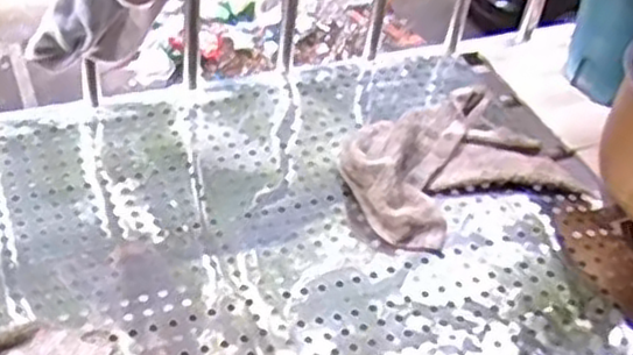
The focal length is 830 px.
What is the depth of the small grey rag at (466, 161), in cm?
88.8
